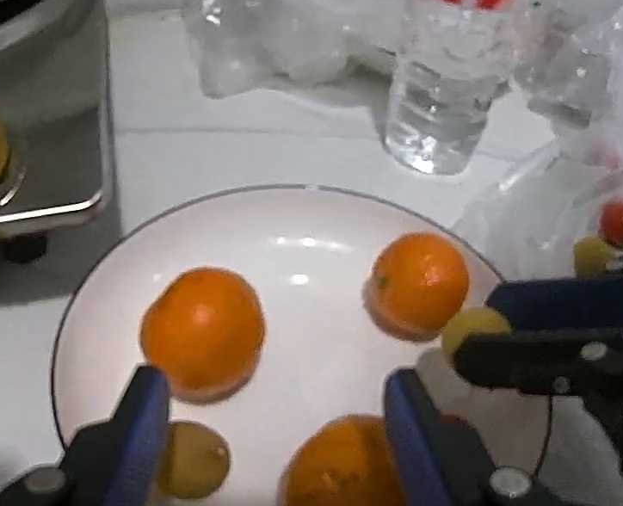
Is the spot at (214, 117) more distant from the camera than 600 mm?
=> No.
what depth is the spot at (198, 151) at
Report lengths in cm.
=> ~31.8 cm.
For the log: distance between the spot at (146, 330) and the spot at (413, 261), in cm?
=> ~10.1 cm.
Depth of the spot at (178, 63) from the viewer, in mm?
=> ~416 mm.
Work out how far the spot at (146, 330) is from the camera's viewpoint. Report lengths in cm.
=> ~16.4 cm.
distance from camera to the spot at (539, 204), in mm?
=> ~274 mm.
